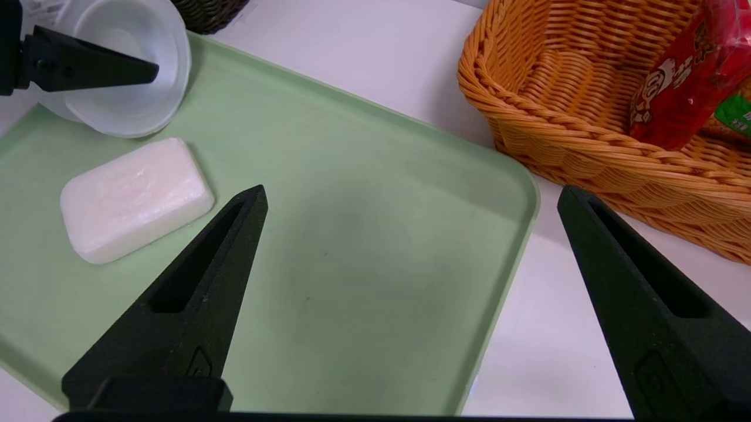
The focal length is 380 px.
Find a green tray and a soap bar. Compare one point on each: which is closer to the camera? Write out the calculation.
Green tray: at (402, 206), depth ≈ 27.0 cm
Soap bar: at (142, 195), depth ≈ 24.3 cm
Depths: 24.3 < 27.0
Answer: soap bar
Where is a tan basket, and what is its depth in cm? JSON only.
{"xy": [559, 57], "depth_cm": 31.9}
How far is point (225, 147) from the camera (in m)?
0.29
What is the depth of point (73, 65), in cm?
20.7
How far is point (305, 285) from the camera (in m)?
0.24
